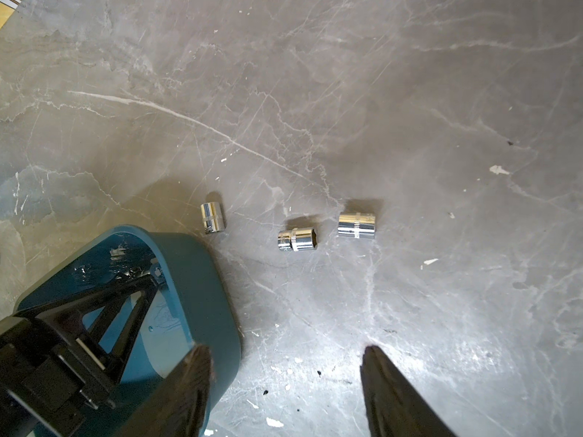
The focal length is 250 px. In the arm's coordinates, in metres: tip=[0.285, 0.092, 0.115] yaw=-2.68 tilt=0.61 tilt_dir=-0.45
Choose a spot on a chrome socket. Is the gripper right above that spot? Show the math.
Chrome socket: at (297, 240)
Where the gripper would land: (334, 286)
Error right in the picture ≈ -0.026 m
Error up in the picture ≈ 0.034 m
Picture right, in the arm's axes = (cos(yaw), sin(yaw)) = (cos(-2.68), sin(-2.68)) = (-0.895, -0.445)
Picture up, in the arm's axes = (-sin(yaw), cos(yaw)) = (0.445, -0.895)
Move = error right × picture right + error up × picture up = -0.026 × (-0.895, -0.445) + 0.034 × (0.445, -0.895) = (0.038, -0.019) m
Target = tip + move = (0.285, 0.092) + (0.038, -0.019) = (0.323, 0.073) m
Length of the move = √(0.038² + (-0.019)²) = 0.042 m
Lined up (within 0.02 m)? 0.042 ≥ 0.02, so no
